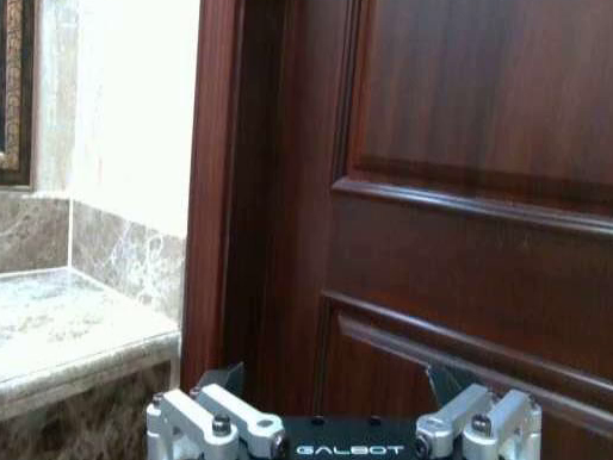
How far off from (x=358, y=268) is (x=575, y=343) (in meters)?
0.294

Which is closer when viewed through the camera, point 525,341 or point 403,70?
point 525,341

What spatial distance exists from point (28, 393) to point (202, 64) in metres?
0.408

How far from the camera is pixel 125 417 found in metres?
0.615

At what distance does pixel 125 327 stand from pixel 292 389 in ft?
0.944

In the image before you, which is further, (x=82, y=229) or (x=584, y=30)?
(x=82, y=229)

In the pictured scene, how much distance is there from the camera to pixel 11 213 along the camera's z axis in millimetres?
751

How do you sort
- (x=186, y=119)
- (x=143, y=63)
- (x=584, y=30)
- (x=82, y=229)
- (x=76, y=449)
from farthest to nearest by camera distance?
(x=82, y=229)
(x=143, y=63)
(x=186, y=119)
(x=76, y=449)
(x=584, y=30)

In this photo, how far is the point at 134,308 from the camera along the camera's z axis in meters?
0.695

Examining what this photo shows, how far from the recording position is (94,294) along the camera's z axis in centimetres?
73.3

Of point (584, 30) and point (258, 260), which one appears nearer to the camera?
point (584, 30)

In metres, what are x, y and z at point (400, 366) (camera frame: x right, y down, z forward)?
(0.141, 0.154, 0.571)

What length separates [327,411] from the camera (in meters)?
0.631

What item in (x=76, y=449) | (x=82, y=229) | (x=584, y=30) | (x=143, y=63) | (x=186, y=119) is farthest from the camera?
(x=82, y=229)

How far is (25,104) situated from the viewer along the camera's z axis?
745 millimetres

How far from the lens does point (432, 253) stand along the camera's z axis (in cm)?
54.3

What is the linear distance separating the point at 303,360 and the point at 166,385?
0.240m

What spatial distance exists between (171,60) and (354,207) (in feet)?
1.239

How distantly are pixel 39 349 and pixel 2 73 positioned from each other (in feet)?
1.390

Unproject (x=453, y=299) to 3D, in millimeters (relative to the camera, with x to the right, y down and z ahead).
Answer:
(204, 72, 527)

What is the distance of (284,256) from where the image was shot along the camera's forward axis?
2.227 feet

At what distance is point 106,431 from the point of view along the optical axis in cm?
59.2

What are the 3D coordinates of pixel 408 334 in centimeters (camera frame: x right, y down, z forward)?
(15.1, 11.6, 56.4)
